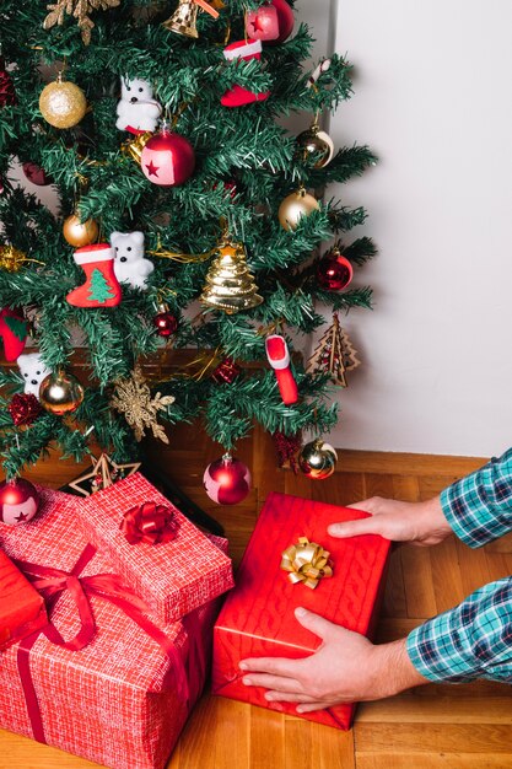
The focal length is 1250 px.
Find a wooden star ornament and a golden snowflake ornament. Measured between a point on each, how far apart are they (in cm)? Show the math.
Wooden star ornament: pixel (102, 474), depth ≈ 162.0 cm
Golden snowflake ornament: pixel (140, 405), depth ≈ 156.3 cm
Offset in the image plane ≈ 10.6 cm
Depth offset = 162.0 − 156.3 = 5.7 cm
Total distance = √(offset in the image plane² + depth offset²) = √(10.6² + 5.7²) = 12.0 cm
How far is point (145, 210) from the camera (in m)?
1.50
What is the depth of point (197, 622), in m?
1.45
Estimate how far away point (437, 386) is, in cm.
181.6
